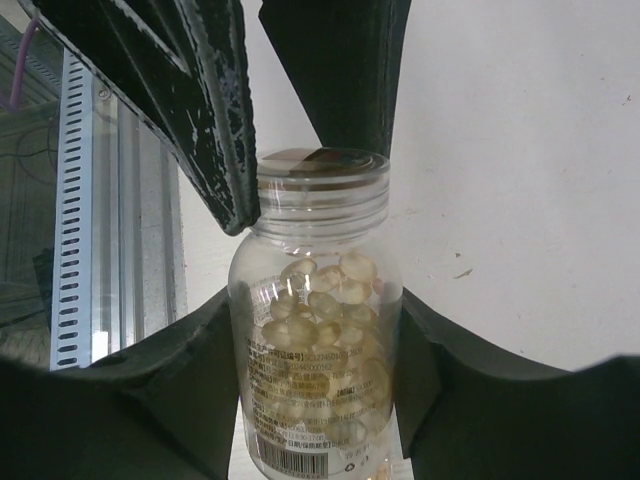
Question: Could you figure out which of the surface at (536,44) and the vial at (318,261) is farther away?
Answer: the surface at (536,44)

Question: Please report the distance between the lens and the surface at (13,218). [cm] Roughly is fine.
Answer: ~77 cm

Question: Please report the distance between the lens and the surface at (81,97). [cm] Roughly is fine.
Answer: ~41 cm

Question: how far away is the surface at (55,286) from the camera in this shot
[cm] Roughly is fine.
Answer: ~35 cm

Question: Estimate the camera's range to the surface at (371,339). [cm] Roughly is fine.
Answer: ~10 cm

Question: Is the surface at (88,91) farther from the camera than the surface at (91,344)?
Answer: yes

